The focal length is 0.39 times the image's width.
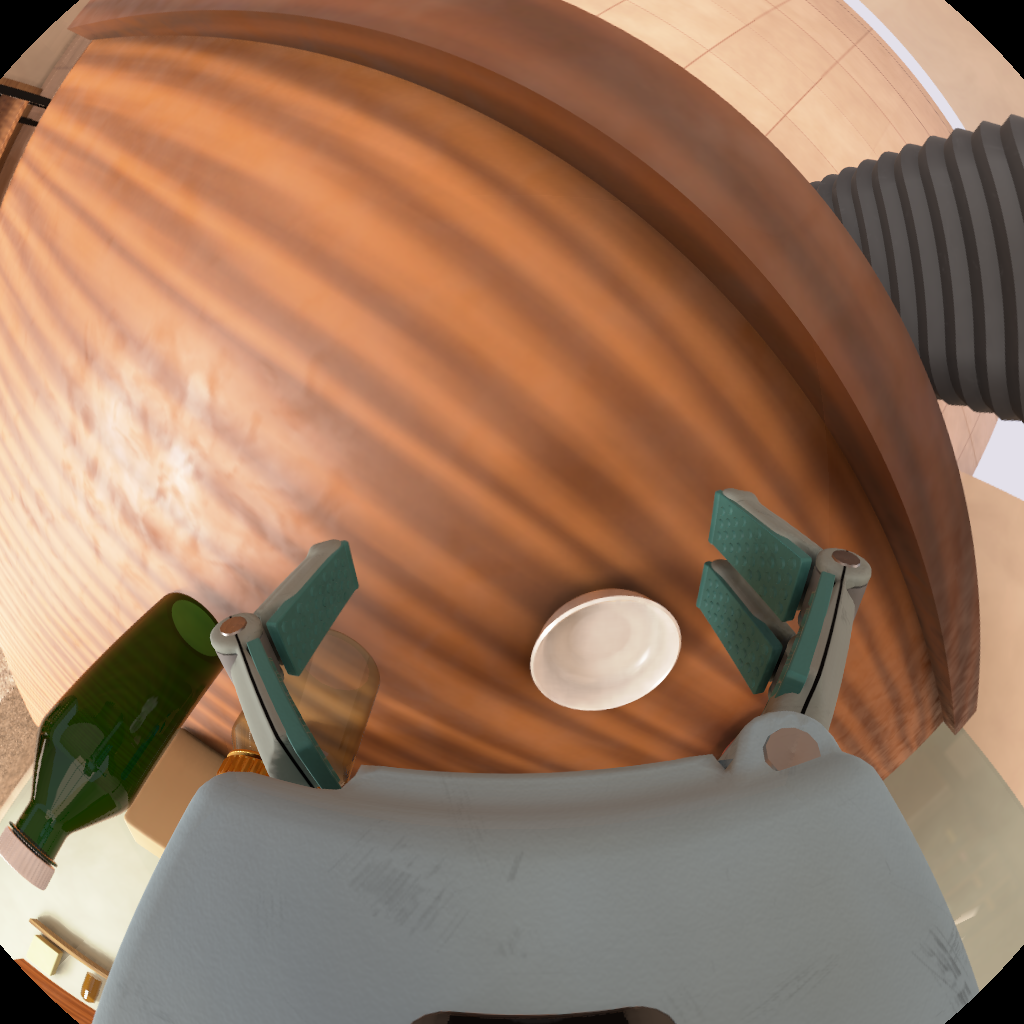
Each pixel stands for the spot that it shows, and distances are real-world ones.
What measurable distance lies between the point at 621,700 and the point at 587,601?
76mm

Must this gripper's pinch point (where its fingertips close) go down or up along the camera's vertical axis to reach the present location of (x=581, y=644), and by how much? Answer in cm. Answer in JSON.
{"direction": "down", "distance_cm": 5.8}

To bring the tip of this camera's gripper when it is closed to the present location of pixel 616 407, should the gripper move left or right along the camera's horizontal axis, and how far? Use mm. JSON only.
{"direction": "right", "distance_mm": 42}

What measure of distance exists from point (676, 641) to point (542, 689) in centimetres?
7.5

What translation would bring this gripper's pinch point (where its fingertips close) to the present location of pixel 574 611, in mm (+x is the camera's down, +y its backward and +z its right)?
(30, -51, 23)

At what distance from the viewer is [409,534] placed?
0.644ft

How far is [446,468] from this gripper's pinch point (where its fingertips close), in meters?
0.07

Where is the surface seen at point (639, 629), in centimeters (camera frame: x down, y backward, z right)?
(6.5, -21.0, 7.1)

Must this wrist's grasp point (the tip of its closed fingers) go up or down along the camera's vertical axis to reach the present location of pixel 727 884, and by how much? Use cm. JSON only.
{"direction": "down", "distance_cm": 1.6}

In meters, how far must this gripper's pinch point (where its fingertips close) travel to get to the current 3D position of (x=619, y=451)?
0.08

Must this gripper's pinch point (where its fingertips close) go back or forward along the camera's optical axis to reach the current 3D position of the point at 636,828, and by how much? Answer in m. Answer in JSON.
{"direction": "back", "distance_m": 0.102}

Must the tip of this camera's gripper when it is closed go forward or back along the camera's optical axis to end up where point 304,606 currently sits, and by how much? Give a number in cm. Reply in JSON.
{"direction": "back", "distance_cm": 3.1}

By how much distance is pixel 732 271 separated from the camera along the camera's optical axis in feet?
0.43

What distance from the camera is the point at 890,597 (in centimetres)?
22.4

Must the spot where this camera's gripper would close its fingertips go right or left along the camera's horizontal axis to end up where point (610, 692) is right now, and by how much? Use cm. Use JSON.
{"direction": "right", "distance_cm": 5.1}

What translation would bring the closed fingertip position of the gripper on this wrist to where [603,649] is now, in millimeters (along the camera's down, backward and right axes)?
(63, -87, 46)

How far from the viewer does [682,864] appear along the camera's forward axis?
0.075ft

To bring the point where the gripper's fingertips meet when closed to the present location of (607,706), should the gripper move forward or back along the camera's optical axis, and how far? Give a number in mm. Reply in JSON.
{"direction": "forward", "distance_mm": 78}

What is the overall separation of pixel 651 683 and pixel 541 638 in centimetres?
7.5

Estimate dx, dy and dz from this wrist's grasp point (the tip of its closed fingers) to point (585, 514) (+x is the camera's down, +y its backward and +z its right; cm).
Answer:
(-1.4, -6.4, 3.0)
